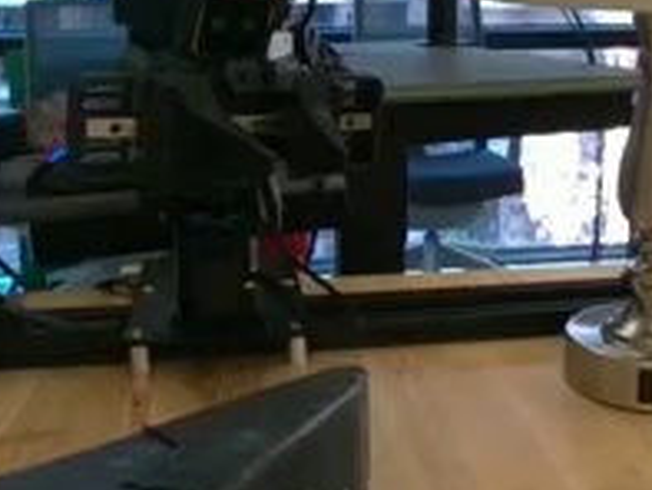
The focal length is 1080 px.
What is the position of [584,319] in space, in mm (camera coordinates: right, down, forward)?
(171, 49, 698)

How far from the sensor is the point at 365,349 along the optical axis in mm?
767

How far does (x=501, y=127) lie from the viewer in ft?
3.665

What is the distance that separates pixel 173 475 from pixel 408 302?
2.469 feet

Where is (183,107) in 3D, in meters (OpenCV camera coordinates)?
(-0.071, -0.071, 0.562)

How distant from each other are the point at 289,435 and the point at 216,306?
0.672 m

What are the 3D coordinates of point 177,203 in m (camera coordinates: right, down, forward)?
(-0.098, -0.028, 0.738)

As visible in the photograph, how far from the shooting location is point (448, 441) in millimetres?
607

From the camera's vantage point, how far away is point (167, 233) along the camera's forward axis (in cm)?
77.1

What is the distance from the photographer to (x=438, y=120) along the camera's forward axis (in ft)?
3.580

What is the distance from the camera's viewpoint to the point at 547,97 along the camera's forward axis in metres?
1.124

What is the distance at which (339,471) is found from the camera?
0.093 metres

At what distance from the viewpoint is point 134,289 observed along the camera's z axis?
86.8 centimetres

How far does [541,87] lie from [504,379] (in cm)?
50.6

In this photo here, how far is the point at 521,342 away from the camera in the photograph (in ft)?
2.502
